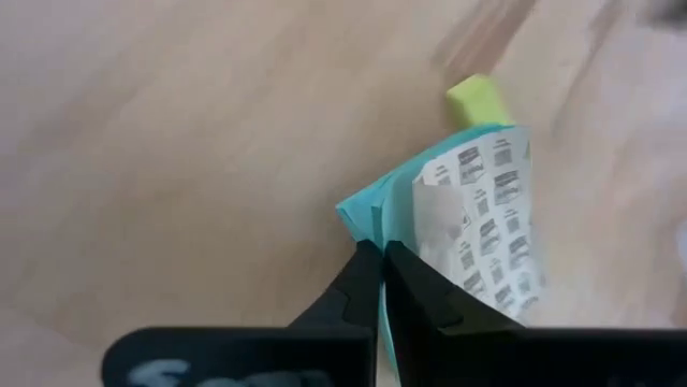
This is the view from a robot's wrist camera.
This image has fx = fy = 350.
Point (134, 101) has a depth from the camera of 10.5 centimetres.
Point (455, 215) has a depth from the camera of 11.9 centimetres.
Point (553, 235) has a depth from the camera of 17.2 centimetres.
Point (523, 243) has a depth from the camera of 14.3 centimetres.
